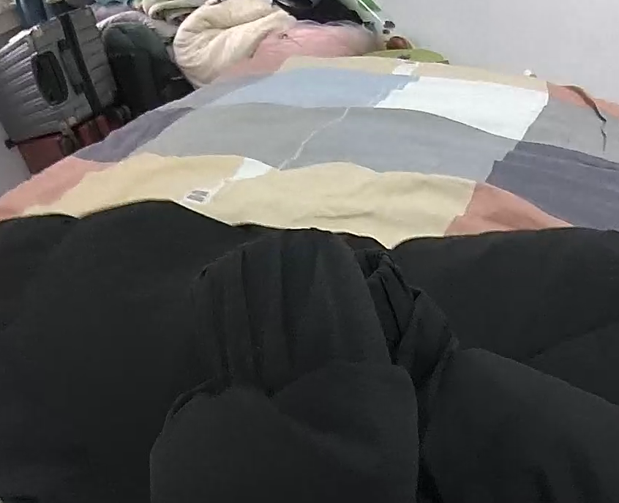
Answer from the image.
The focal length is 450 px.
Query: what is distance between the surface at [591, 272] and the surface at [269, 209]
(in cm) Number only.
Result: 23.4
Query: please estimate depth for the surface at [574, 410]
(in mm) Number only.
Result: 101
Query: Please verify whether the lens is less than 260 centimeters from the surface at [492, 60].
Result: yes
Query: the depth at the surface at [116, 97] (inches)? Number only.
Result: 52.1
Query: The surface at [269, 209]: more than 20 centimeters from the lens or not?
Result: yes
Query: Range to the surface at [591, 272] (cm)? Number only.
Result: 17.2
